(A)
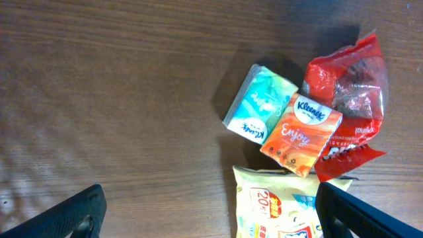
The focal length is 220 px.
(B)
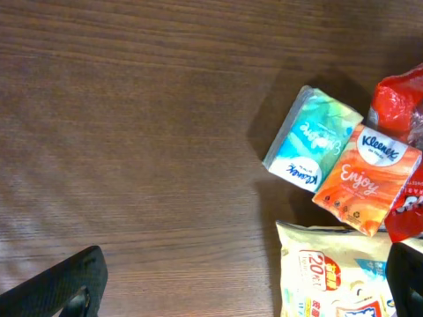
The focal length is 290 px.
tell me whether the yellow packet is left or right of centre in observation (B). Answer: right
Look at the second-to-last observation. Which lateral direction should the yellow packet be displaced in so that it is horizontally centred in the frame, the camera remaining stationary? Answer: left
